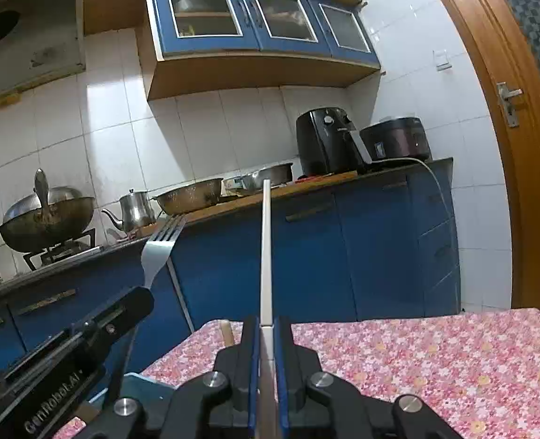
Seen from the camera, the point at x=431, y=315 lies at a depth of 104 cm.
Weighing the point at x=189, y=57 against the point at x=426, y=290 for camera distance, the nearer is the point at x=189, y=57.
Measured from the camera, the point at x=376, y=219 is 88 cm away.
